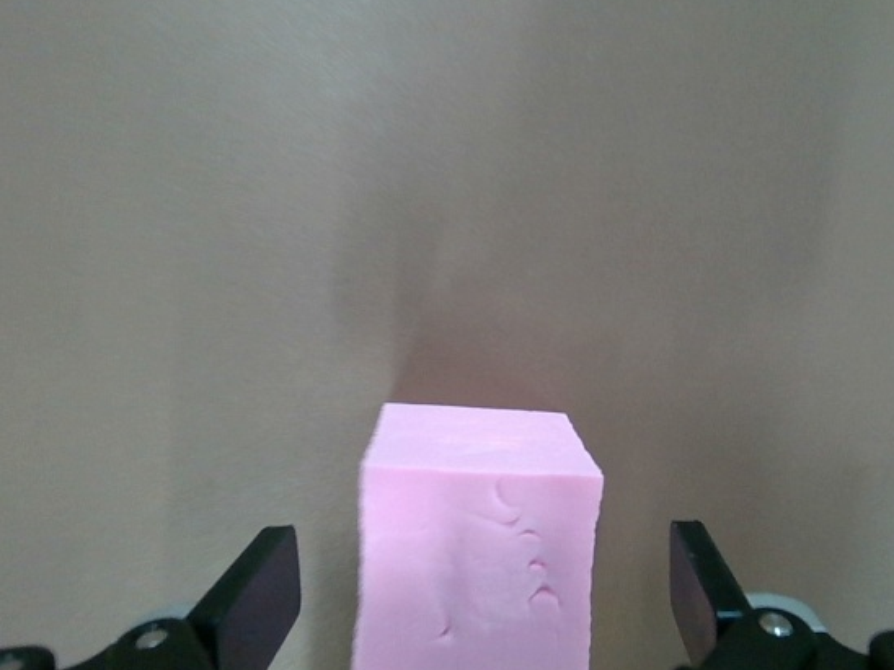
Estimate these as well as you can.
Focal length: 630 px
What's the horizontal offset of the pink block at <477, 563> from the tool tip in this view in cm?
Left 0.1 cm.
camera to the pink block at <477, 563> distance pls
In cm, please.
15.0 cm.
